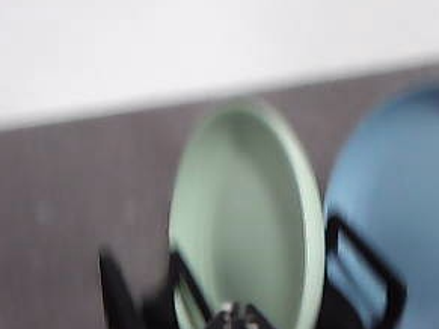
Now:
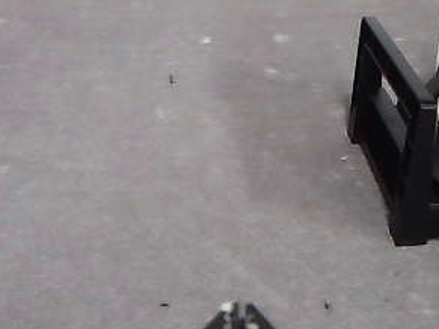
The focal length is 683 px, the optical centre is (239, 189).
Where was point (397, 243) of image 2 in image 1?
out of view
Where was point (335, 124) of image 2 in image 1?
[91, 314]
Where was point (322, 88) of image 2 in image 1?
[78, 269]
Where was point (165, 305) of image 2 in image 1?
out of view
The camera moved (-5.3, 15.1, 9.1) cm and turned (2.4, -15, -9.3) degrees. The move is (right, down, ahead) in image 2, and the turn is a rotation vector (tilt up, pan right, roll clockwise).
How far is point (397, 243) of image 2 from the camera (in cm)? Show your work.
Same point in image 1: out of view, so can't triangulate
Estimated depth ≈ 34.0 cm
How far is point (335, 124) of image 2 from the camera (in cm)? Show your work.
Same point in image 1: (91, 314)
Lens distortion: small
With the camera's turn undone = (91, 314) rotated by (-2.4, 15, 9.3) degrees = (251, 329)
Parallax in y = 329 − 124 = 205 px
Pixels from centre = 329 − 189 = 140 px
Depth = (focal length × move down − pixels from centre × move ahead) / parallax = (683 × 15.1 − 140 × 9.1) / 205 = (10313.3 − 1274) / 205 = 9039.3 / 205 = 44.1 cm
